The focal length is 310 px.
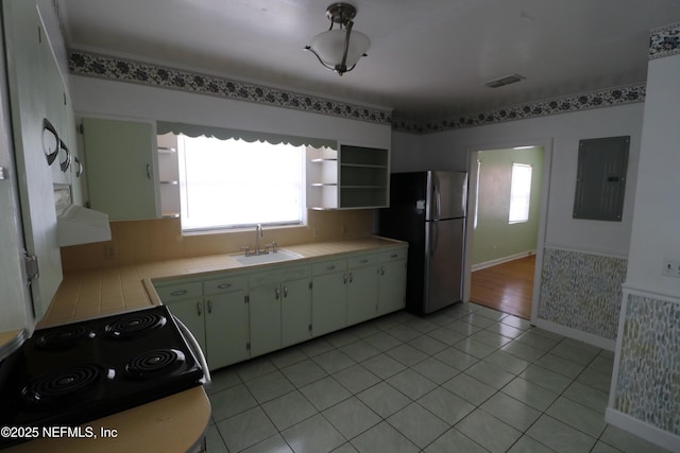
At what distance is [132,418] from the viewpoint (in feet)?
2.88

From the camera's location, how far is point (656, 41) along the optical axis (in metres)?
1.85

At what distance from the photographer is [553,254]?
342 cm

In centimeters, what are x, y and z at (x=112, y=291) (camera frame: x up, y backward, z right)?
(-40, -197, -142)

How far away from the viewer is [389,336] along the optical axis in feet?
11.0

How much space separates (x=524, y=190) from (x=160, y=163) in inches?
264

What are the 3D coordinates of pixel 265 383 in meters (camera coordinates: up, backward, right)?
(-1.26, -2.52, -0.60)

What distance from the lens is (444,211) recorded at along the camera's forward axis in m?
3.76

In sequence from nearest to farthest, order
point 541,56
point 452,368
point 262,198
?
point 541,56, point 452,368, point 262,198

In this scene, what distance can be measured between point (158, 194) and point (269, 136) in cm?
112

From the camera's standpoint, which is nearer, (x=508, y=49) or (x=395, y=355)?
(x=508, y=49)

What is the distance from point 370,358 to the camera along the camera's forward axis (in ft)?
9.59

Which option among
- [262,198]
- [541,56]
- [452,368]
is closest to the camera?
[541,56]

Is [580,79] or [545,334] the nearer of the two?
[580,79]

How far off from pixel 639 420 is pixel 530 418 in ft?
2.10

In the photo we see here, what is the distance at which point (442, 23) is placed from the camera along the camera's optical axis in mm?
1873

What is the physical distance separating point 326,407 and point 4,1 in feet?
8.07

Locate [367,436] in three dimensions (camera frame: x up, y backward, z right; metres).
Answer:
(-1.34, -2.00, 0.17)

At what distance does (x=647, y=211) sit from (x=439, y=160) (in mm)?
2758

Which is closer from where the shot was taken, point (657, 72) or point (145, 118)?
point (657, 72)

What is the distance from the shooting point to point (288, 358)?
290 cm

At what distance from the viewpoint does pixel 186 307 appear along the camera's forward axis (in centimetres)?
237

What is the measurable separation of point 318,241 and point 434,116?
2384mm
